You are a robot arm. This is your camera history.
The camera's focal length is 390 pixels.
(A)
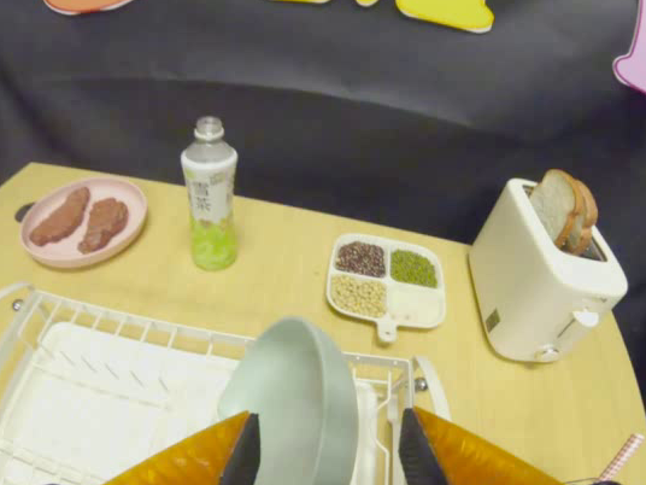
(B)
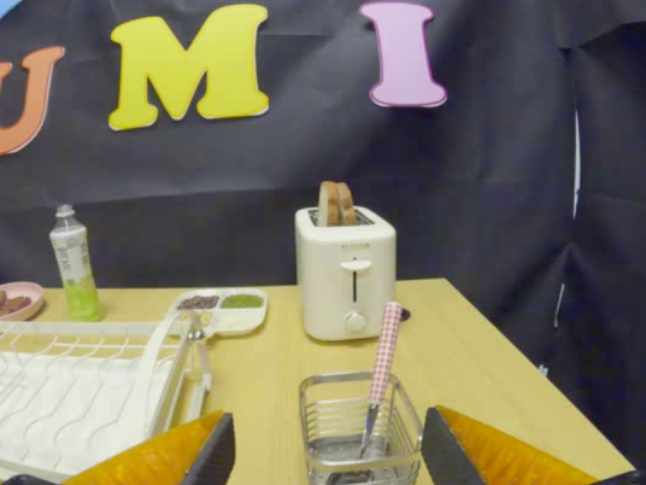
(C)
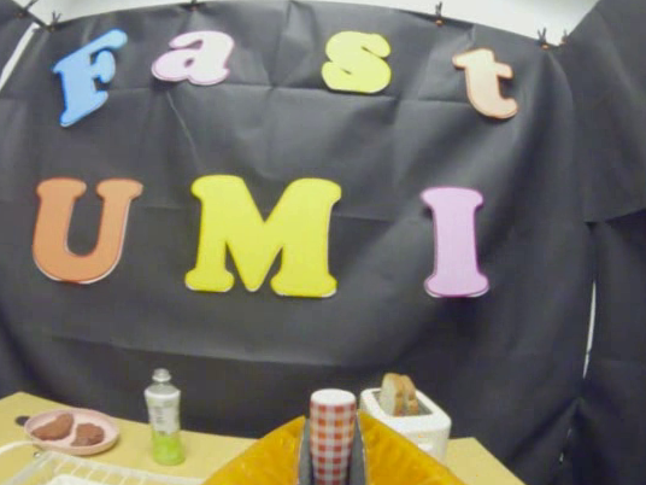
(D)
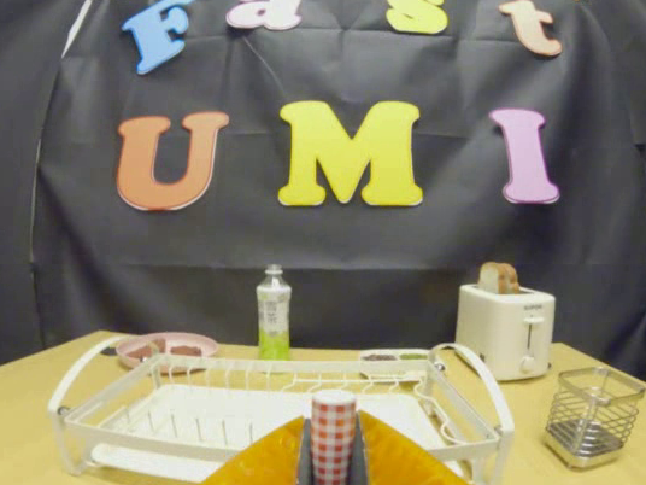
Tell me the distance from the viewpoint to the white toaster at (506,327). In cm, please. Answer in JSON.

{"result_cm": 56.0}

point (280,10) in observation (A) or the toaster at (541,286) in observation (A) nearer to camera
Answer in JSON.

{"result": "toaster at (541,286) in observation (A)"}

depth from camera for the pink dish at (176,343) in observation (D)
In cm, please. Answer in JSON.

{"result_cm": 75.3}

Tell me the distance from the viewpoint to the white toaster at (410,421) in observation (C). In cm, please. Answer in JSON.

{"result_cm": 51.6}

